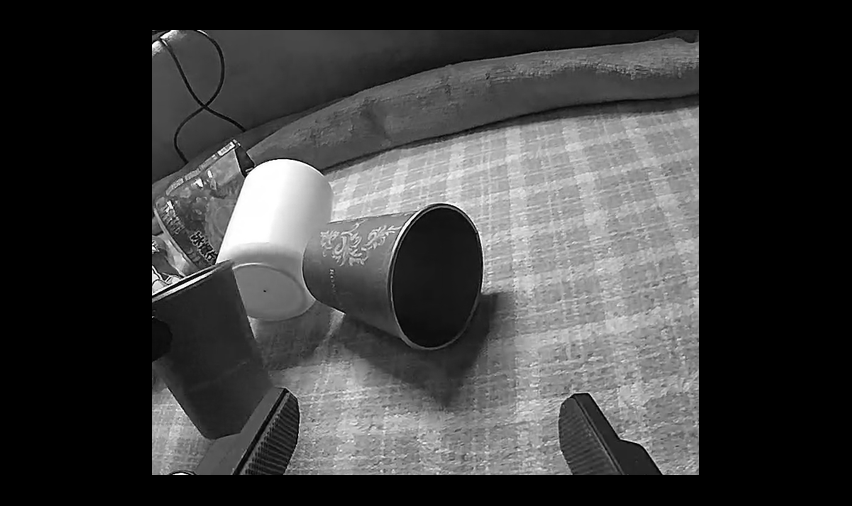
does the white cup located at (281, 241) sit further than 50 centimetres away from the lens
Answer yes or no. no
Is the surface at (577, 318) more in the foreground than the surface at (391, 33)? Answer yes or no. yes
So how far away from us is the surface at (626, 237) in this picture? 23.1 centimetres
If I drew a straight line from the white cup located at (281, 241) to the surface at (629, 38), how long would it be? 33.5 centimetres
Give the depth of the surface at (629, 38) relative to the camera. 32.7 centimetres
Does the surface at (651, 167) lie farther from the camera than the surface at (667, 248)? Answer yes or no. yes
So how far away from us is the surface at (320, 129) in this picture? 38.5 centimetres
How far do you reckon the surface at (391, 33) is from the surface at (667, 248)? 28.6 centimetres
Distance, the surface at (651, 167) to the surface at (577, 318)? 12.9 centimetres
